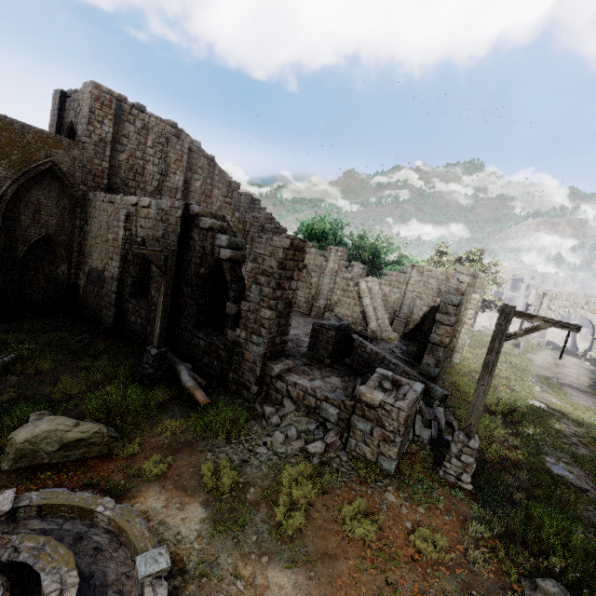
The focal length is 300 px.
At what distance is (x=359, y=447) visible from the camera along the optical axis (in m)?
8.01

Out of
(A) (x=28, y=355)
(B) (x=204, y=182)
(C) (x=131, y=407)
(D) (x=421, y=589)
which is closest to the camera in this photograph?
(D) (x=421, y=589)

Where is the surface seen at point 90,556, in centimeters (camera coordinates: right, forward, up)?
(-303, 436, -378)

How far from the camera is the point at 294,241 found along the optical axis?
31.8 ft

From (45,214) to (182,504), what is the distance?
1797 centimetres

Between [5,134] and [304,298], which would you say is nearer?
[5,134]

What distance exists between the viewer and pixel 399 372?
41.7 ft

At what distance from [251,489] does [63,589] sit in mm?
3372

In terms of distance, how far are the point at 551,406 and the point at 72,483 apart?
1881cm

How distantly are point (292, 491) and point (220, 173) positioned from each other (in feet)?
80.8

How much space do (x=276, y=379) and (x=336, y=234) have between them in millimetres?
33656

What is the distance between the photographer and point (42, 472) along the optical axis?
19.9ft

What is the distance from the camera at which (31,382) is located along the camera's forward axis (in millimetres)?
9555

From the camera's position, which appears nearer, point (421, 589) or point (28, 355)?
point (421, 589)

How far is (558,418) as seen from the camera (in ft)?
42.2

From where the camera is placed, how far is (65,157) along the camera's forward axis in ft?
53.8

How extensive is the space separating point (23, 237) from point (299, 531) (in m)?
19.4

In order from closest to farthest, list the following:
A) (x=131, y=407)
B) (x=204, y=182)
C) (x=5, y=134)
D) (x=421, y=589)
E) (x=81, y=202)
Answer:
(x=421, y=589) → (x=131, y=407) → (x=5, y=134) → (x=81, y=202) → (x=204, y=182)

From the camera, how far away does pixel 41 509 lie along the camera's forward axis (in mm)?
4840

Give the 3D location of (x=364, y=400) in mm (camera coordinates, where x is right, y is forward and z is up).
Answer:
(1760, 7879, -2721)

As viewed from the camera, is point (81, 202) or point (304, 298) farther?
point (304, 298)

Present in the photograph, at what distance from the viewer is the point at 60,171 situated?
16.3 meters

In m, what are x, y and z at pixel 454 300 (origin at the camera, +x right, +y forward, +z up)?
(6.94, 13.18, -0.10)
